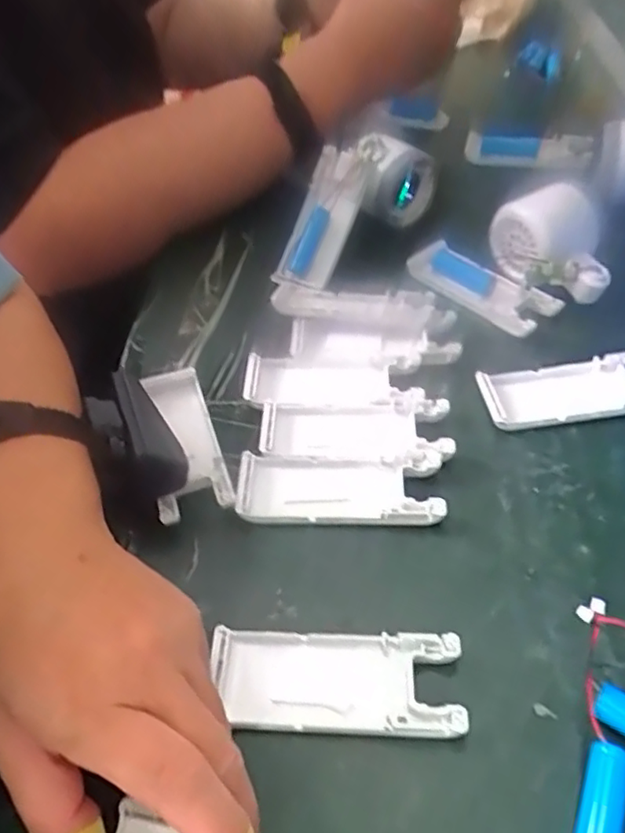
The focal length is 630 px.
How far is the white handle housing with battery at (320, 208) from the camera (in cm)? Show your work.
Edges: (354, 149), (299, 284)
Real span ≈ 10.7 cm
Span in the image = √((354 − 299)² + (284 − 149)²) = 146 px
Distance from the camera = focal length × real span ÷ span in the image = 630 × 10.7 ÷ 146 = 46.2 cm
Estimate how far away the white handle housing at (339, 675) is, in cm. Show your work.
Edges: (211, 652), (458, 659)
Real span ≈ 10.5 cm
Span in the image = √((458 − 211)² + (659 − 652)²) = 247 px
Distance from the camera = focal length × real span ÷ span in the image = 630 × 10.5 ÷ 247 = 26.8 cm
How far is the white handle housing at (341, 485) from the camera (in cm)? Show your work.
Edges: (237, 486), (447, 507)
Real span ≈ 11.1 cm
Span in the image = √((447 − 237)² + (507 − 486)²) = 211 px
Distance from the camera = focal length × real span ÷ span in the image = 630 × 11.1 ÷ 211 = 33.1 cm
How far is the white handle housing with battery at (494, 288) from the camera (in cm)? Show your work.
Edges: (419, 250), (550, 317)
Real span ≈ 10.3 cm
Span in the image = √((550 − 419)² + (317 − 250)²) = 147 px
Distance from the camera = focal length × real span ÷ span in the image = 630 × 10.3 ÷ 147 = 44.1 cm
